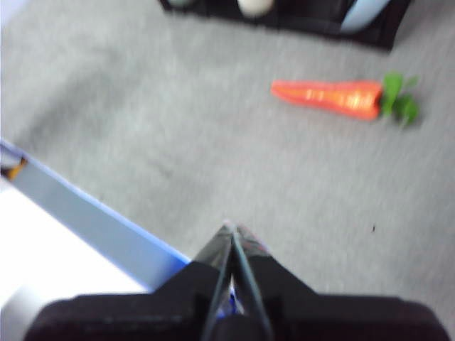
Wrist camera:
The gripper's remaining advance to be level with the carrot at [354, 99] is 10.2 in.
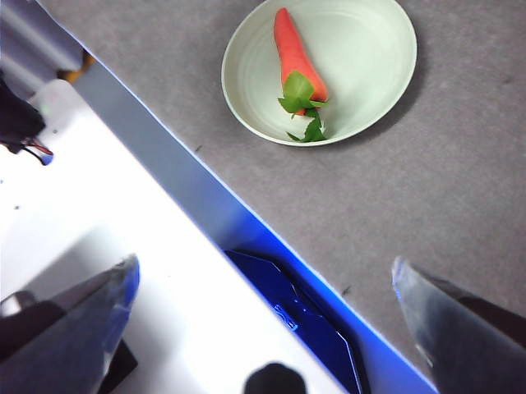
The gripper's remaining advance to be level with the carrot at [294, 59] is 11.3 in.
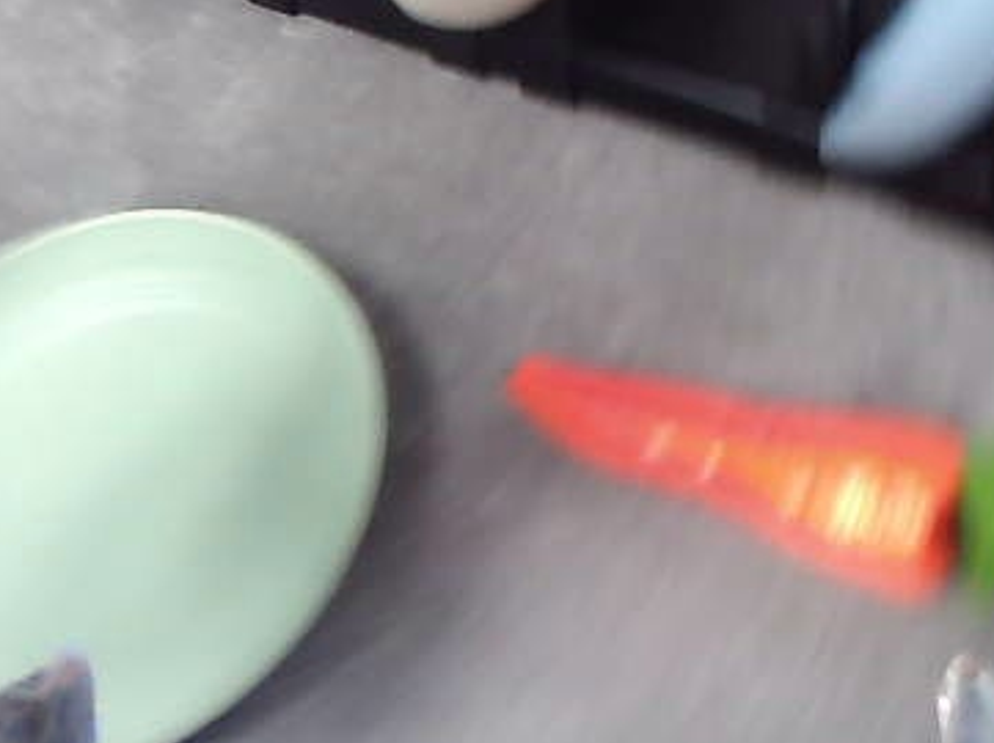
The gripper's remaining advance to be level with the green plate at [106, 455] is 10.7 in.
